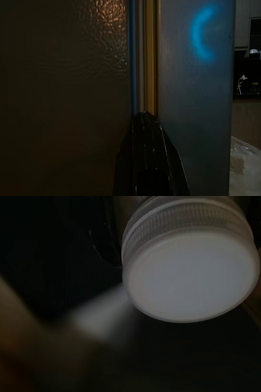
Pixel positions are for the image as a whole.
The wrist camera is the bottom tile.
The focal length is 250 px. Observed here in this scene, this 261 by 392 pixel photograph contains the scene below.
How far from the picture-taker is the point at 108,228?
0.251 ft

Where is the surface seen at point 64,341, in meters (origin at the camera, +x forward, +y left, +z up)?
(0.892, 0.231, -0.168)

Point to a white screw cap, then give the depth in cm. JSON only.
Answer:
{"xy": [189, 267], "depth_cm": 6.7}

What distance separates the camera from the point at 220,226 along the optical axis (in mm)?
62

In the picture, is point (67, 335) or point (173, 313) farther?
point (67, 335)

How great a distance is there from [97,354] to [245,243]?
815mm

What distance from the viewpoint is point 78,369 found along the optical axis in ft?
2.891

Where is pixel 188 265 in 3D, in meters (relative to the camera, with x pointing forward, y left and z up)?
(0.066, -0.016, 0.008)

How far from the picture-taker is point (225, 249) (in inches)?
2.50

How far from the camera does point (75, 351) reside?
89.6 cm

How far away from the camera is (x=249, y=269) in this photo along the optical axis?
67mm

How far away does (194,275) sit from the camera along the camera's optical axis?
0.225 feet

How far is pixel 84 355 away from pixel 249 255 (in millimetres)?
876

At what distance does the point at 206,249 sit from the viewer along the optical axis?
64 millimetres

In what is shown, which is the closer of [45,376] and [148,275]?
[148,275]

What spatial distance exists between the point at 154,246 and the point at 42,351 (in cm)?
90.4
